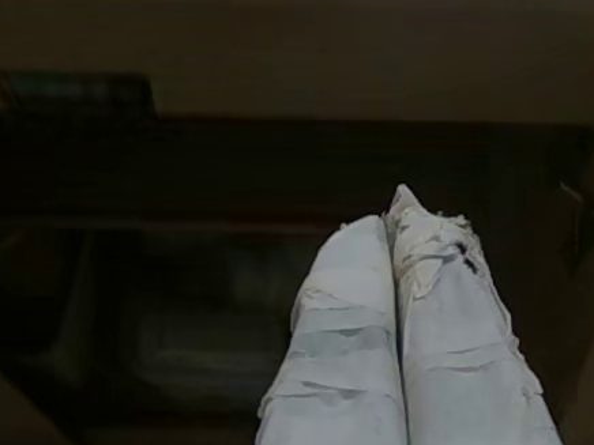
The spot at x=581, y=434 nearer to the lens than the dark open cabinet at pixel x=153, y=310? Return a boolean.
true
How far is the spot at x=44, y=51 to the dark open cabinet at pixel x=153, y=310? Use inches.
24.0 inches
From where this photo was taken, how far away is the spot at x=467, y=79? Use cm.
36.9 centimetres
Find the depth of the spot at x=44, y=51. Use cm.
35.6 centimetres
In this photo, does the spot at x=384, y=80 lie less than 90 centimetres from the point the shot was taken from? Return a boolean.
true
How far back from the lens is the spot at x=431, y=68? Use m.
0.361 metres
